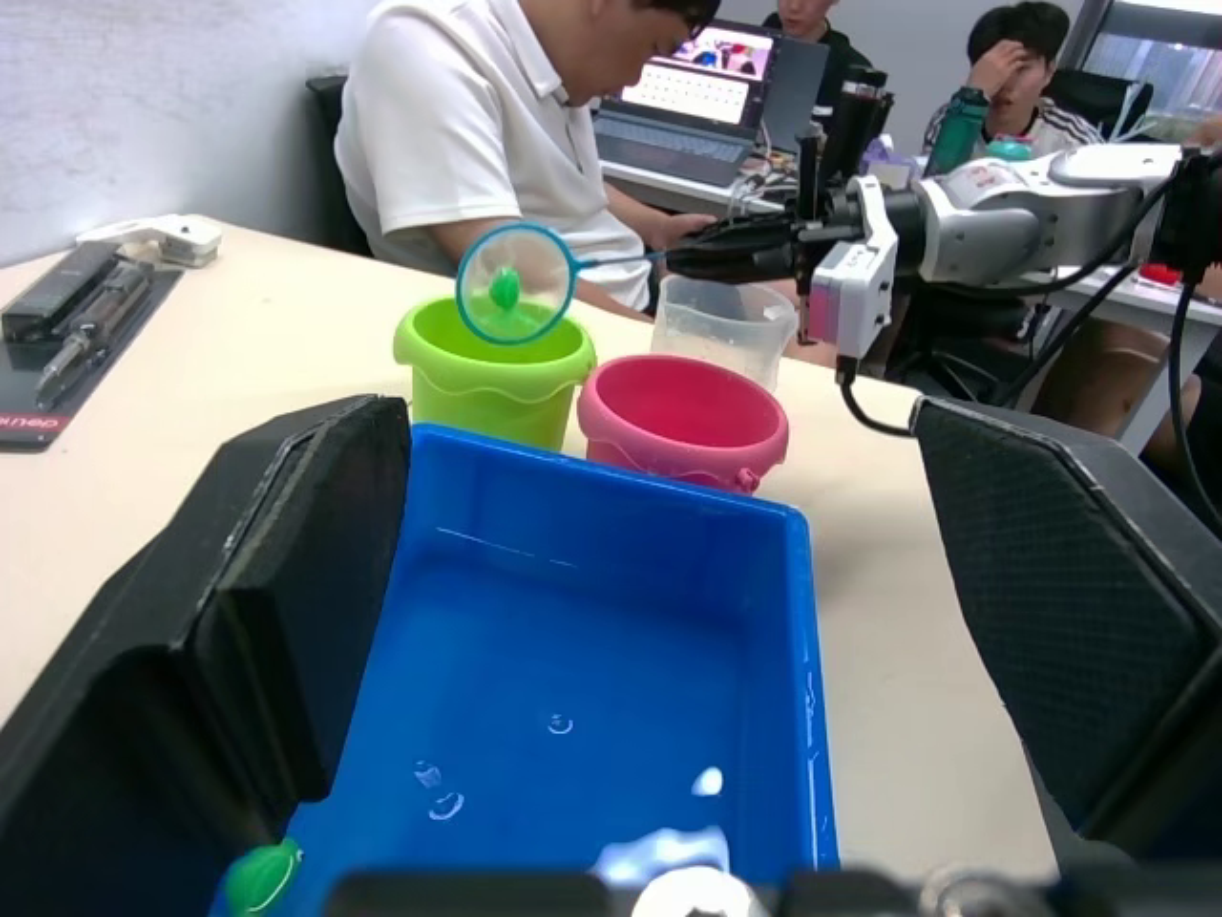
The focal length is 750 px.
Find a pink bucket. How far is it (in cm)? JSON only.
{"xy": [680, 419], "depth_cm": 41.9}
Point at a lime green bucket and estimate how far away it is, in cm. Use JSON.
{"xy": [472, 383], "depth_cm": 37.8}
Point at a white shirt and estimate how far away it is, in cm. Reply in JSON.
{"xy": [461, 128], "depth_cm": 80.4}
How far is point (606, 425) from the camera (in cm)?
36.0
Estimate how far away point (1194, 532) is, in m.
0.06
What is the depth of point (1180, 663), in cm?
5.7
